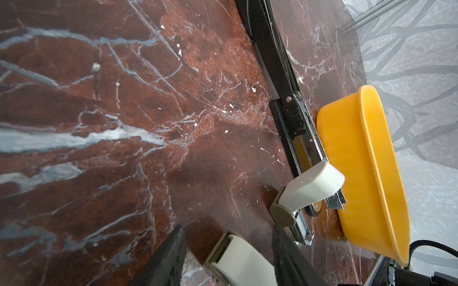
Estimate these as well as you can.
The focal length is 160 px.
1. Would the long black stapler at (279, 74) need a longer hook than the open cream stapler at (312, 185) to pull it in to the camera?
yes
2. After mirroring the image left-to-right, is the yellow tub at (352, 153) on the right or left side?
left
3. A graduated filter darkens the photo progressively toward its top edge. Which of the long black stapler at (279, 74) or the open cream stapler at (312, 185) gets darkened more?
the long black stapler
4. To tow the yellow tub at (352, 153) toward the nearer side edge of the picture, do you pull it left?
no
